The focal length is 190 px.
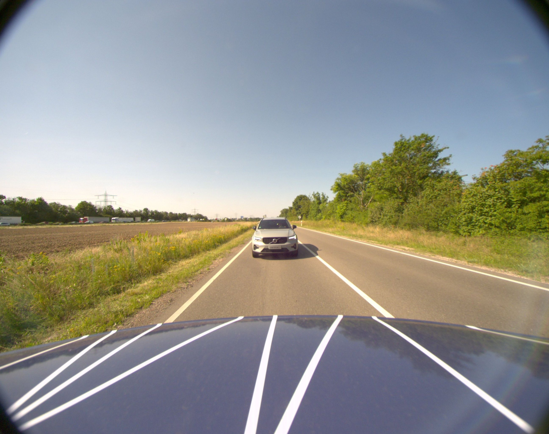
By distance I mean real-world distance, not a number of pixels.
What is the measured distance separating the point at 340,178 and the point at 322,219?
9210 millimetres

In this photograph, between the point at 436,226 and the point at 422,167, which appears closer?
the point at 436,226

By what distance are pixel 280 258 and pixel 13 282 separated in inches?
278

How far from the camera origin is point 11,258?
7.93 metres

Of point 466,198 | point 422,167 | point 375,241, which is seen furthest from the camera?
point 422,167

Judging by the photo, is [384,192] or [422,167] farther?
[384,192]

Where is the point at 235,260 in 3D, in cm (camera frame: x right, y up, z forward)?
(-166, -173, 800)

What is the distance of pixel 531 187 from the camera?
694 cm

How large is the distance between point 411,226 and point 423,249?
4.41 metres

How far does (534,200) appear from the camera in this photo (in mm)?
6942

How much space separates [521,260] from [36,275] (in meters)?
14.4

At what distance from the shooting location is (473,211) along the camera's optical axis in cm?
894

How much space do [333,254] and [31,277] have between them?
376 inches

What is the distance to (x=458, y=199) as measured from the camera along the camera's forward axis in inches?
423

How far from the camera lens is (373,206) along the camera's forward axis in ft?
57.8

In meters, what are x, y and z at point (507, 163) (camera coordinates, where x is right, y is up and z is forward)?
(9.41, 2.24, 7.83)

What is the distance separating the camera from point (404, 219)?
14.1 m

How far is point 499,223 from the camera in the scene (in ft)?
25.4

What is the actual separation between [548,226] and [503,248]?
4.33 ft

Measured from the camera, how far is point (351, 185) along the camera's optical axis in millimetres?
27562

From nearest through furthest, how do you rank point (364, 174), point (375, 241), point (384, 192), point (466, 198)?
point (466, 198) → point (375, 241) → point (384, 192) → point (364, 174)

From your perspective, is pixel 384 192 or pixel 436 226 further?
pixel 384 192

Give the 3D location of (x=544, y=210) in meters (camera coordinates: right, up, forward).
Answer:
(9.36, 0.31, 6.70)
